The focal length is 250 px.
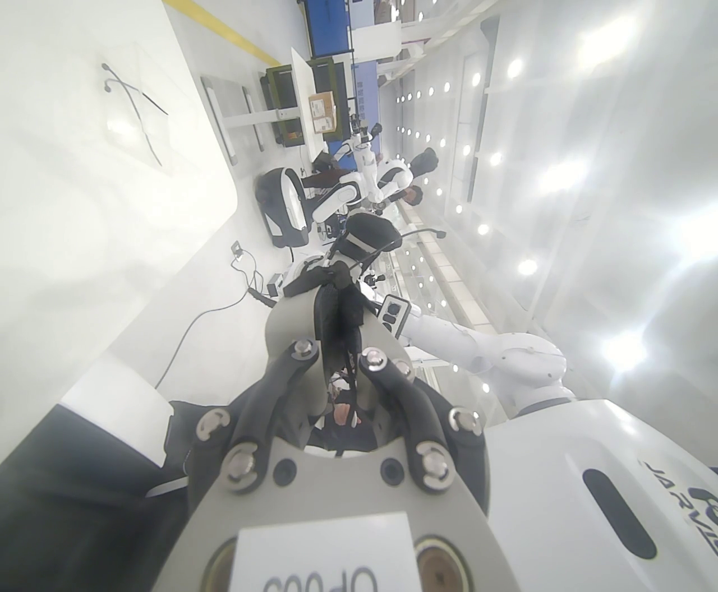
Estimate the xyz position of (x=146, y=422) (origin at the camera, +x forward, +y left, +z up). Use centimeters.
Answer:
(59.6, 47.3, -30.6)

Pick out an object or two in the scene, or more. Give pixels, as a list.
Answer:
- zip tie (343, 292)
- loose tie (135, 107)

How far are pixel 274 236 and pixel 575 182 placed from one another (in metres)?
4.330

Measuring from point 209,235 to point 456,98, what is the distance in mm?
7271

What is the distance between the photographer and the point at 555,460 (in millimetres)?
302

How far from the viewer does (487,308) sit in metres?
5.484

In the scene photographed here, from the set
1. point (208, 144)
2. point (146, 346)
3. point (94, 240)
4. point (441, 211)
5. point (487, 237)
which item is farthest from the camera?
point (441, 211)

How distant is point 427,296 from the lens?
234.19 inches

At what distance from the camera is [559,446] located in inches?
12.33

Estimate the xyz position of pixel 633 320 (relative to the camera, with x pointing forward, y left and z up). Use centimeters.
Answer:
(321.0, -369.1, -33.6)

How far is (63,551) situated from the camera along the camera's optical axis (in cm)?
42.0

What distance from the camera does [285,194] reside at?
7.048ft

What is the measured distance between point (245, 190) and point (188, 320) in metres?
1.221

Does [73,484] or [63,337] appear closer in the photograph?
[63,337]

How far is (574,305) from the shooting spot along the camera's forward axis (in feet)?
12.845

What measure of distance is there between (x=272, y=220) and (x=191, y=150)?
78.08 inches

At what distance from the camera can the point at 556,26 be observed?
11.576 ft

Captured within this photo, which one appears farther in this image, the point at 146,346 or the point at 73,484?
the point at 146,346
